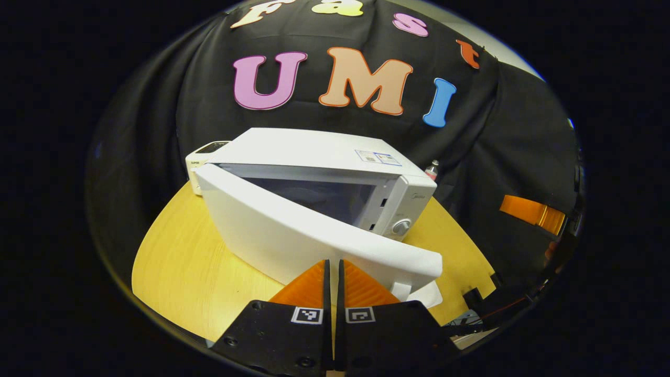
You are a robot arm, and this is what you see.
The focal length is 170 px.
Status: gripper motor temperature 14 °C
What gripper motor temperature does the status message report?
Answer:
The gripper motor temperature is reported as 14 °C.
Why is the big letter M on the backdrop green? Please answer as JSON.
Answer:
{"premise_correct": false, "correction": "The big letter M is orange-tan, not green."}
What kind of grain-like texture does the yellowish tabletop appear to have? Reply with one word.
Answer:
Wood
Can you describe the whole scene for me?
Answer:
A white appliance with its door partly open sits on a yellowish table in front of a black cloth. Colourful cut-out letters hang on the cloth, and a pair of dark gripper jaws with orange parts reaches in from the bottom. The view is rounded, as if seen through a fisheye lens.
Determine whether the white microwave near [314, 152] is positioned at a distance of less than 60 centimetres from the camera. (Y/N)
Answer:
Y
